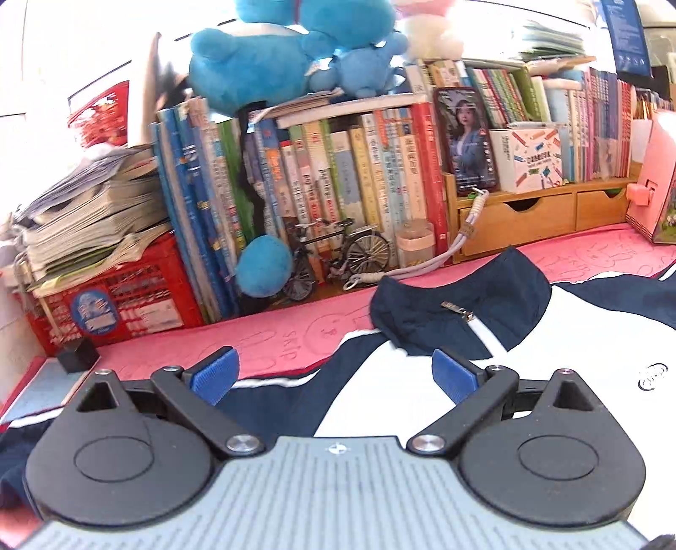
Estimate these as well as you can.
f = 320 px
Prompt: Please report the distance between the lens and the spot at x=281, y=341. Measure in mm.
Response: 345 millimeters

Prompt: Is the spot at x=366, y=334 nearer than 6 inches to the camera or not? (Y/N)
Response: N

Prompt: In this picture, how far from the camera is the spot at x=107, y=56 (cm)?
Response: 39.5 centimeters

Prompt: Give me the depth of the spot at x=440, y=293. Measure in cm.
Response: 34.4 centimeters

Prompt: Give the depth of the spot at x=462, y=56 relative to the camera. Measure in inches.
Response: 15.0 inches

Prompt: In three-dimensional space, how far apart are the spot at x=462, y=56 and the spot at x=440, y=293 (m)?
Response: 0.373 meters

